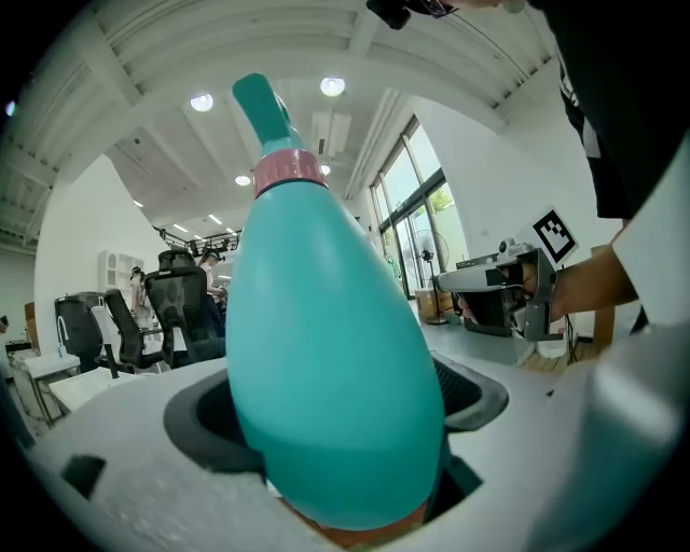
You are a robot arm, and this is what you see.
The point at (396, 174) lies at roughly 4.47 m from the camera.
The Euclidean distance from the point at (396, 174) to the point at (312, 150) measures 2.83 m.
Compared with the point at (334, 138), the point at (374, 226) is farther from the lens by 2.28 m.
